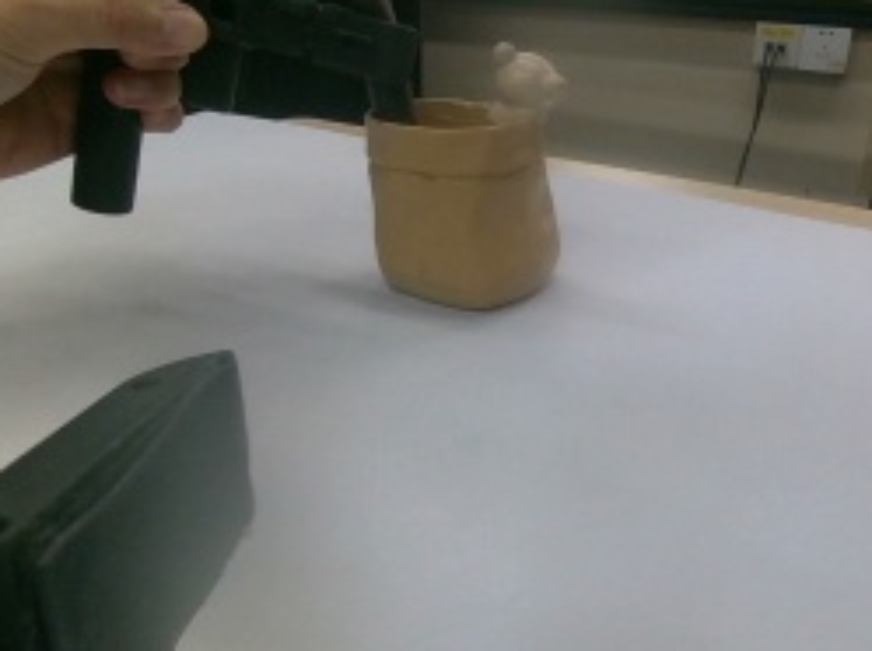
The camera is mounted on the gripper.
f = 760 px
(1) Before the grasp: does the pot at (x=464, y=208) fit within a 5 centimetres grip aperture? Yes or no?
Solution: No.
(2) the depth at the pot at (x=464, y=208)? Reply in plain English.
Solution: Around 30.9 centimetres.
